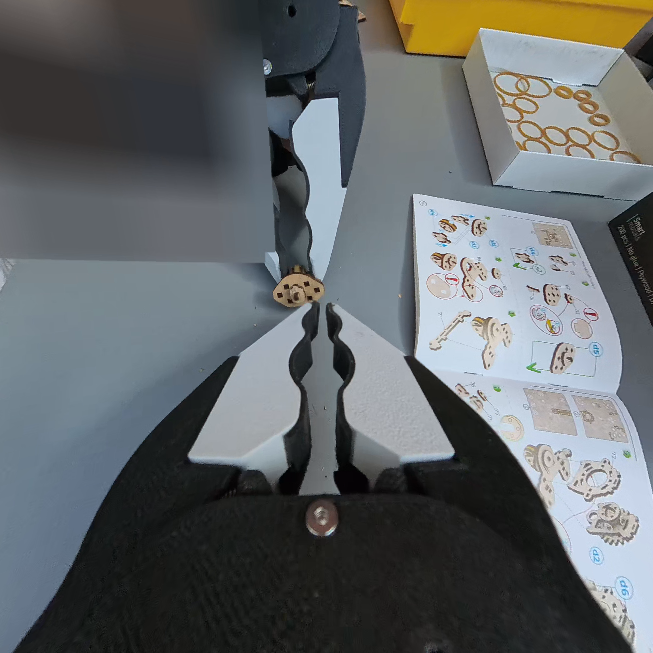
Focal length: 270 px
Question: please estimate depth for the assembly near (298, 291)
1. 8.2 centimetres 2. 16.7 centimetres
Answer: 2

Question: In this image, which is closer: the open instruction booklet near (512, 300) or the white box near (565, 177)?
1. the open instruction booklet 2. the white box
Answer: 1

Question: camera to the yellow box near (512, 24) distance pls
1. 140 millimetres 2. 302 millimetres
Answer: 2

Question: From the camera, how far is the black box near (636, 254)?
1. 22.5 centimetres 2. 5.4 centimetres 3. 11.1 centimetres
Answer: 1

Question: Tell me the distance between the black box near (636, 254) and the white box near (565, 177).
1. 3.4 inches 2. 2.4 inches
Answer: 1

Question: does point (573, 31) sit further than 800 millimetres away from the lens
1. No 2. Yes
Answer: 1

